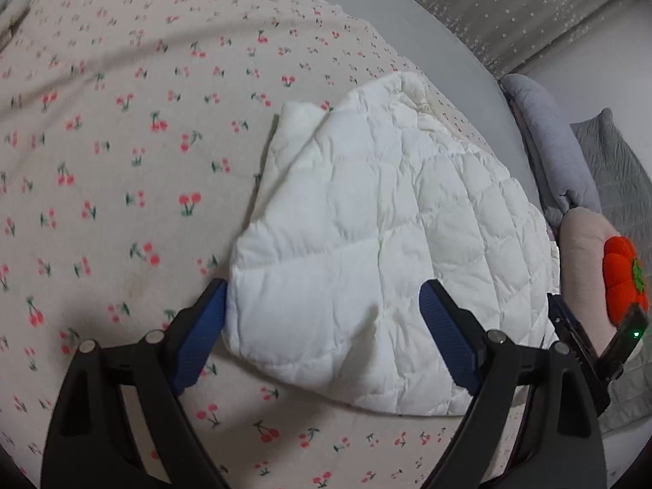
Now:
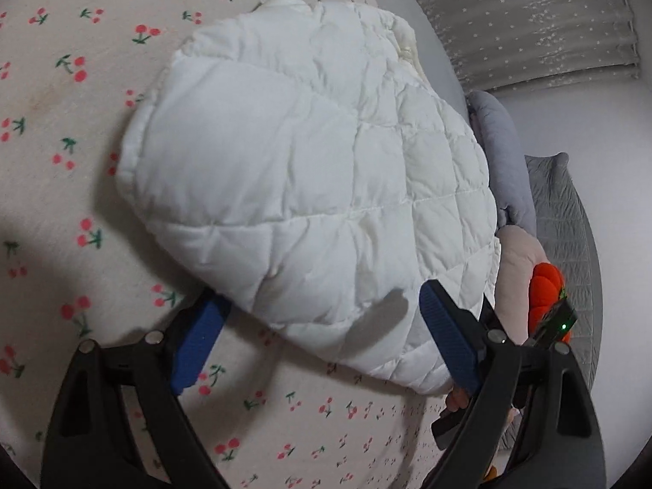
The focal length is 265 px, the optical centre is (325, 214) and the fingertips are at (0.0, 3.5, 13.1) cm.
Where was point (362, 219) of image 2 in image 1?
[394, 314]
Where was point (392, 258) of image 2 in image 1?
[421, 338]
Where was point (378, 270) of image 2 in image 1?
[411, 353]
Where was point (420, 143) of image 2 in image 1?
[441, 226]
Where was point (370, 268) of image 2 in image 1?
[404, 352]
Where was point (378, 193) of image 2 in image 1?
[405, 290]
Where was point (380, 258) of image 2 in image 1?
[411, 343]
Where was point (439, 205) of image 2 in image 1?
[466, 275]
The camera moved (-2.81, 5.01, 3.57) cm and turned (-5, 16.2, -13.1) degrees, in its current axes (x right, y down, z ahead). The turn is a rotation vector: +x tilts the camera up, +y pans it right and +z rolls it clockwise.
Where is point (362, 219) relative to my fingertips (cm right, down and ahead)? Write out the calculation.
Same point in image 1: (394, 314)
Lens distortion: too large to triangulate
Depth ≈ 11.4 cm
Right of the camera = (x − centre x) × depth ÷ focal length = (362 − 325) × 11.4 ÷ 265 = 1.6 cm
Down from the camera = (y − centre y) × depth ÷ focal length = (219 − 214) × 11.4 ÷ 265 = 0.2 cm
Offset = (right, down, depth) − fingertips = (1.6, 0.2, 11.4) − (0.0, 3.5, 13.1) = (1.6, -3.3, -1.7) cm
Is that point where the fingertips would close? no
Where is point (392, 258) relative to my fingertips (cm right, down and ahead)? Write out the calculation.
Same point in image 1: (421, 338)
Lens distortion: too large to triangulate
Depth ≈ 11.9 cm
Right of the camera ≈ 3.1 cm
Down from the camera ≈ 2.1 cm
Offset = (right, down, depth) − fingertips = (3.1, 2.1, 11.9) − (0.0, 3.5, 13.1) = (3.1, -1.4, -1.2) cm
Is that point where the fingertips would close? maybe
